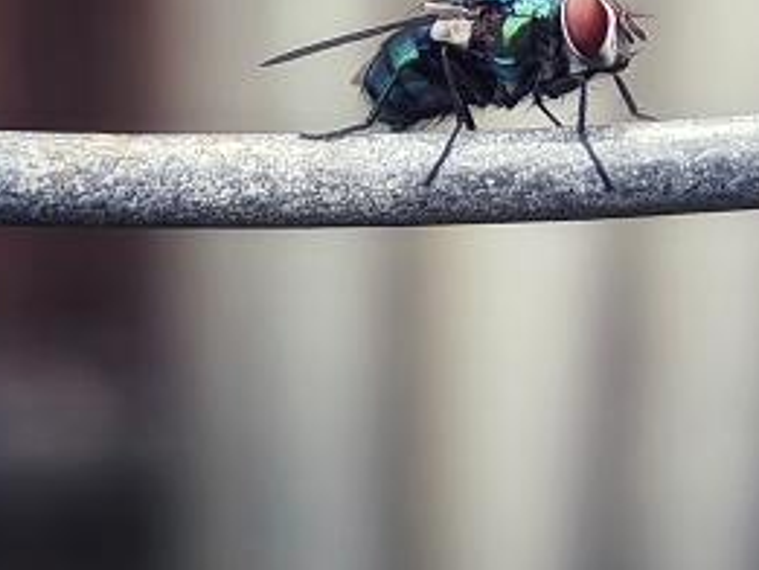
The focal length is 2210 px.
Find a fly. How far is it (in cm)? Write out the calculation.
Location: (492, 56)
Endpoints: (263, 65), (644, 33)
Size in pixels = √((644 - 263)² + (65 - 33)²) = 382 px
Physical size ≈ 1.2 cm
Depth = focal length × physical size / size in pixels = 2210 × 1.2 / 382 = 6.9 cm
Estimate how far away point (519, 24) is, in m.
0.069
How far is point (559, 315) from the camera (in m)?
0.088
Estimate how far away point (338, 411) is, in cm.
9.0
